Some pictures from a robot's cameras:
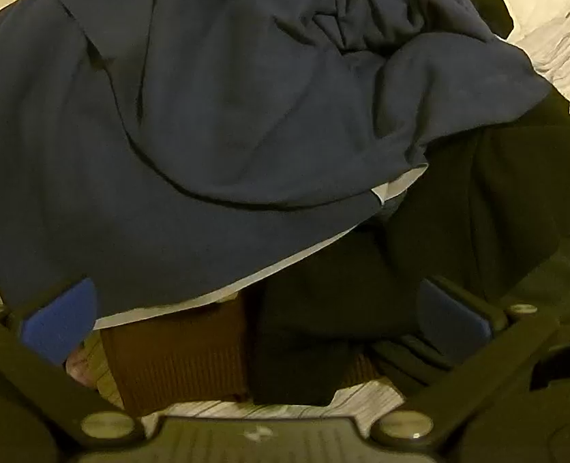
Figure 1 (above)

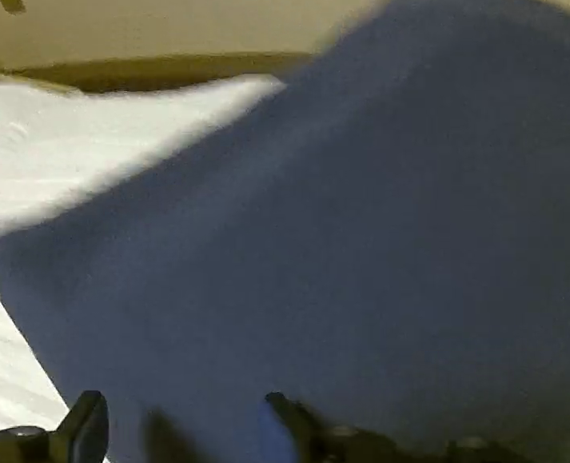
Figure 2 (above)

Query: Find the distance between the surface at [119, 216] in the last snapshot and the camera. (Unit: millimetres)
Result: 238 mm.
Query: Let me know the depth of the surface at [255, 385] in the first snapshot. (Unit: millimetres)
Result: 428 mm.
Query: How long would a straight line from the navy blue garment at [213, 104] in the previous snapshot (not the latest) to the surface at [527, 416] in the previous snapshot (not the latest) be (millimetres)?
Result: 373 mm.
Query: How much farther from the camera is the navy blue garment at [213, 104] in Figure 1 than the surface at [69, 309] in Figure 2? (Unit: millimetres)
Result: 189 mm.
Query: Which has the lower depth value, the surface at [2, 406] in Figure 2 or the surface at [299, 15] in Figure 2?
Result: The surface at [2, 406] in Figure 2.
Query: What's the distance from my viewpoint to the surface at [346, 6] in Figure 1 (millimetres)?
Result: 427 mm.
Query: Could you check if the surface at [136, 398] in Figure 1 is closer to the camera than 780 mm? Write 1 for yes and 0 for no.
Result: 1
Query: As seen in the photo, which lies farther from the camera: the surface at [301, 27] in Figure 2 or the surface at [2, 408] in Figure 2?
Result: The surface at [301, 27] in Figure 2.
